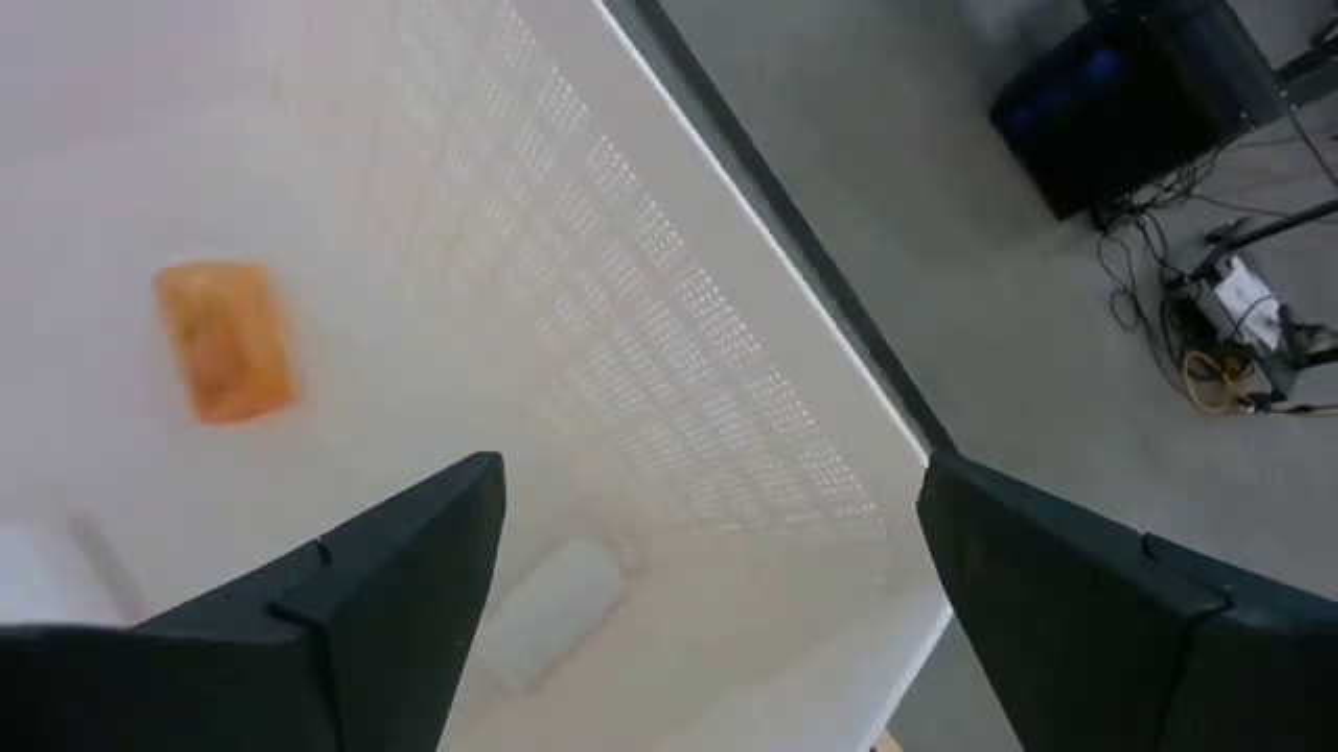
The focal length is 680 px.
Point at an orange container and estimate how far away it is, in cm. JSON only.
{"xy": [216, 301], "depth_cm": 30.1}
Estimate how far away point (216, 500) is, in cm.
28.8
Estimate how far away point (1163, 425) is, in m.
2.172
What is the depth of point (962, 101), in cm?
217.4
